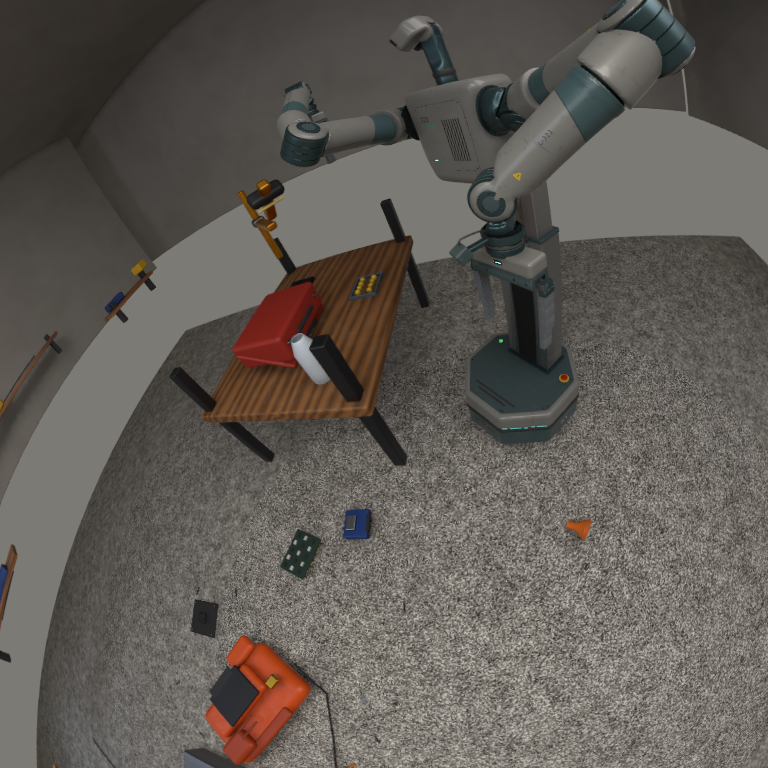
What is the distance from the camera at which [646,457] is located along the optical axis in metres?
1.193

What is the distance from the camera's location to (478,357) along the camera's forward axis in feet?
5.335

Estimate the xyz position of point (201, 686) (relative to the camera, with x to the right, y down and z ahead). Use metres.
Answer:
(-1.033, 1.712, 1.118)

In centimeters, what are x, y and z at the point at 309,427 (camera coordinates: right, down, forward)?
(-48.4, 28.2, 211.4)

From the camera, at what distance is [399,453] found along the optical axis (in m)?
1.240

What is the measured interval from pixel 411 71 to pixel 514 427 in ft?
7.186

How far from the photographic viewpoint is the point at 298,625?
128.5cm

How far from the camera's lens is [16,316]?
1.352 m

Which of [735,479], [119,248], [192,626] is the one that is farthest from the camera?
[119,248]

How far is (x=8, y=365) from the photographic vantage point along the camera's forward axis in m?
1.301

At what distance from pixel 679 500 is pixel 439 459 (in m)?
1.219

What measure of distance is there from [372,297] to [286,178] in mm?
1653

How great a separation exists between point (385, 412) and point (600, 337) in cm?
140.1

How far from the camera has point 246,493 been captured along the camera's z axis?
194.0cm

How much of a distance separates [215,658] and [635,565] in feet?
7.005

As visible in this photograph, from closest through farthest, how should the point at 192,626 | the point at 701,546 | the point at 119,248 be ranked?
the point at 701,546 → the point at 192,626 → the point at 119,248

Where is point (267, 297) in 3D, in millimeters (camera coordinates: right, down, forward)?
(-514, -382, 1375)

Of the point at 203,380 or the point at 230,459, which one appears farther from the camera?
the point at 203,380

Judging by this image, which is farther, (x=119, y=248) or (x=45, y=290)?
(x=119, y=248)

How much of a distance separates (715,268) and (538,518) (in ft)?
8.275

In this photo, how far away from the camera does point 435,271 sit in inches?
108.93

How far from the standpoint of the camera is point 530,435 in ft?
4.652

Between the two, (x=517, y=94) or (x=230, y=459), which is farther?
(x=230, y=459)
